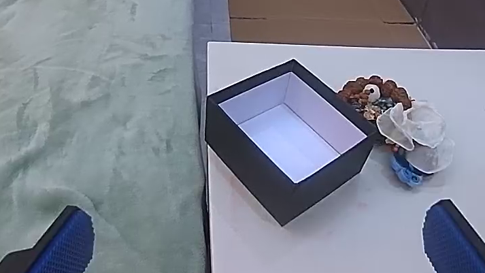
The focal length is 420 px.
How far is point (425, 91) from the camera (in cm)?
50.3
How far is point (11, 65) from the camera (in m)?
0.458
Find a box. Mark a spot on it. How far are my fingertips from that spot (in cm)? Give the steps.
Where the fingertips would meet: pixel (258, 194), depth ≈ 13.1 cm
Box: pixel (287, 136), depth ≈ 42.2 cm
Forward = object depth − fingertip depth = 42.2 − 13.1 = 29.1 cm
Right of the fingertips ≈ 2.8 cm
Down from the fingertips ≈ 1.7 cm
Distance = √(forward² + right² + down²) = √(29.1² + 2.8² + 1.7²) = 29.3 cm
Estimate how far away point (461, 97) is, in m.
0.500
